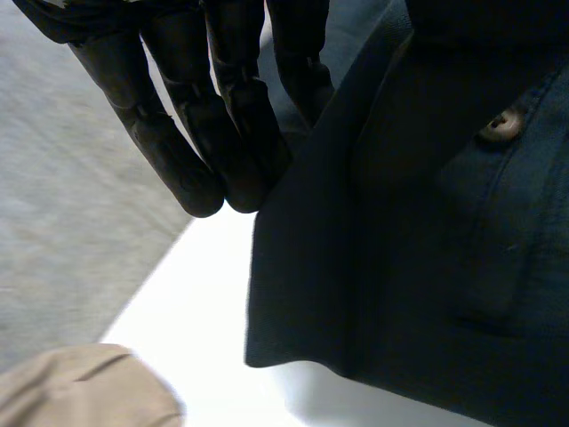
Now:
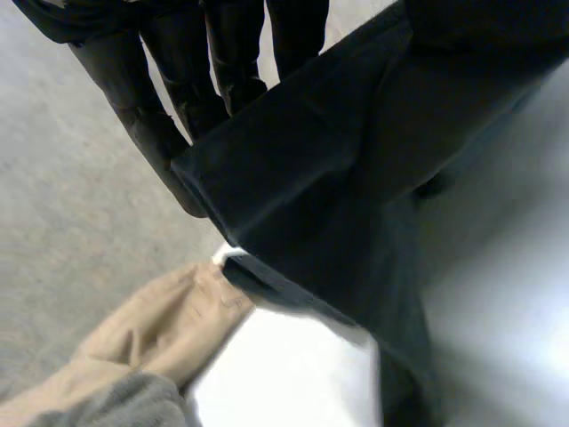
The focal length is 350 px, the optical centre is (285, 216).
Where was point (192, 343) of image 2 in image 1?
out of view
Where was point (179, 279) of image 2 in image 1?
[22, 390]
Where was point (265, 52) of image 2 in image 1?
hidden
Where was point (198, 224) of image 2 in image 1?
[83, 277]
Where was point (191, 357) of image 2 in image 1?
out of view
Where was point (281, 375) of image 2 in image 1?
out of view
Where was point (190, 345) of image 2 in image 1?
out of view
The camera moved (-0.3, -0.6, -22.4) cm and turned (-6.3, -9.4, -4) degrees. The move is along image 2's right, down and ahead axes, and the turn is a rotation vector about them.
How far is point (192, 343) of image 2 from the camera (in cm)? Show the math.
Match in image 1: out of view, so can't triangulate
Depth by eye ≈ 42.3 cm
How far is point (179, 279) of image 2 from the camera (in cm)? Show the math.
Match in image 1: (22, 390)
Lens distortion: small
With the camera's turn undone = (22, 390) rotated by (6.3, 9.4, 4) degrees = (103, 316)
Disparity in x = 103 - 179 = -76 px
Pixels from centre = 103 - 285 = -182 px
Depth = (focal length * move right - pixels from centre * move ahead) / disparity = (350 * (-0.3) - (-182) * (-22.4)) / (-76) = (-105 - 4076.8) / (-76) = -4181.8 / (-76) = 55.0 cm
